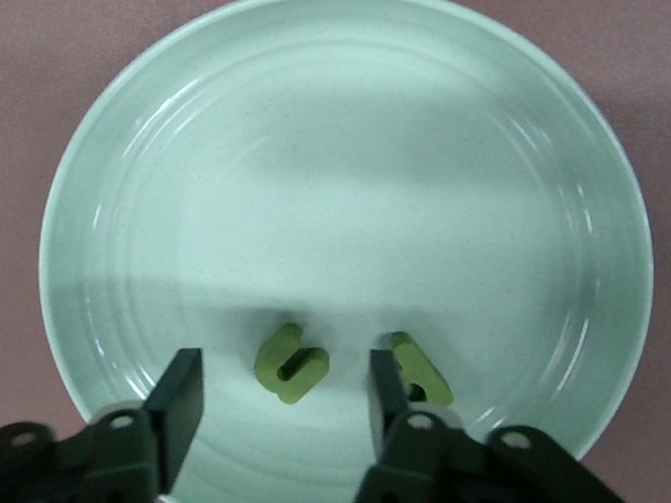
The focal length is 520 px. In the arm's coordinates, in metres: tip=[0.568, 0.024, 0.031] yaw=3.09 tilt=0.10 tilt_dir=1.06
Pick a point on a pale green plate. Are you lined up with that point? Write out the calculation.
Pale green plate: at (358, 163)
Spot straight below the gripper: (292, 353)
Gap right in the picture ≈ 0.024 m
Gap up in the picture ≈ 0.069 m
Picture right, in the arm's axes = (cos(yaw), sin(yaw)) = (cos(3.09), sin(3.09)) = (-0.999, 0.052)
Picture up, in the arm's axes = (-sin(yaw), cos(yaw)) = (-0.052, -0.999)
Move = gap right × picture right + gap up × picture up = 0.024 × (-0.999, 0.052) + 0.069 × (-0.052, -0.999) = (-0.028, -0.068) m
Goal = tip + move = (0.568, 0.024) + (-0.028, -0.068) = (0.540, -0.044) m
Distance to move = √((-0.028)² + (-0.068)²) = 0.074 m
Lined up (within 0.02 m)? 0.074 ≥ 0.02, so no
